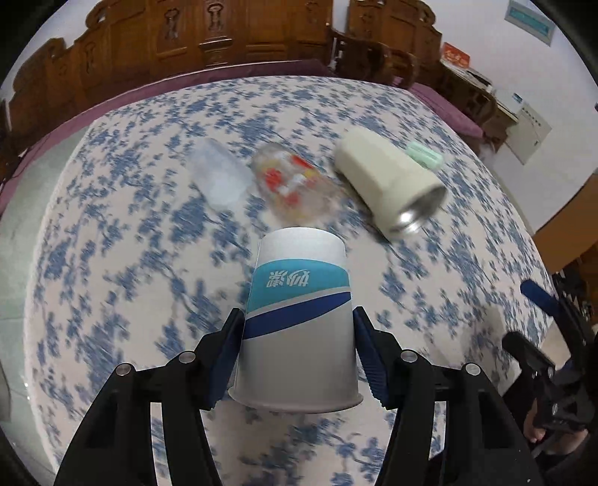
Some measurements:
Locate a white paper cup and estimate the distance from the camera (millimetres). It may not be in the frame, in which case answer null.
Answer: x=299, y=318, 93 mm
